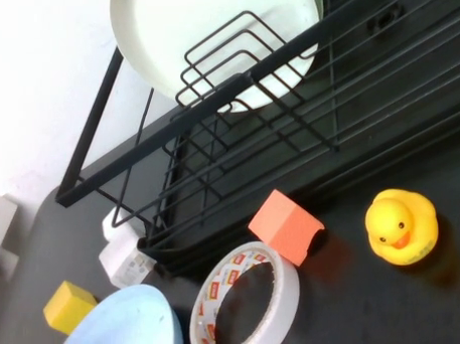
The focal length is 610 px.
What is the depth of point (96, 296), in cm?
63.4
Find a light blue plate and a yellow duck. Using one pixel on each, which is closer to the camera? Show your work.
Light blue plate: at (136, 314), depth: about 53.9 cm
Yellow duck: at (400, 215), depth: about 38.8 cm
Depths: 38.8 < 53.9
Closer to the camera: yellow duck
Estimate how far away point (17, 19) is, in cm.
75.2
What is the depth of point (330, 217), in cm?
47.0
